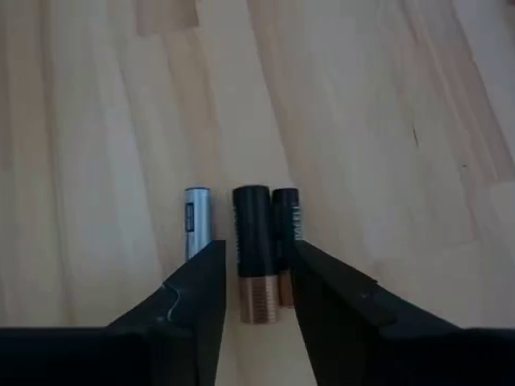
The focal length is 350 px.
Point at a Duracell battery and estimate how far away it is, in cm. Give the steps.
Position in the image: (258, 272)
Endpoints: (251, 185), (261, 323)
Span in pixels = √((261 - 251)² + (323 - 185)²) = 138 px
Actual span ≈ 4.8 cm
Distance from the camera = focal length · actual span / span in pixels = 350 · 4.8 / 138 = 12.2 cm
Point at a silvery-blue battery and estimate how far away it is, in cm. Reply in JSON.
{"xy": [199, 205], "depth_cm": 12.8}
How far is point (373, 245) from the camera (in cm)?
13.4
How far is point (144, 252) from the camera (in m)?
0.13
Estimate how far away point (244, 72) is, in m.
0.15
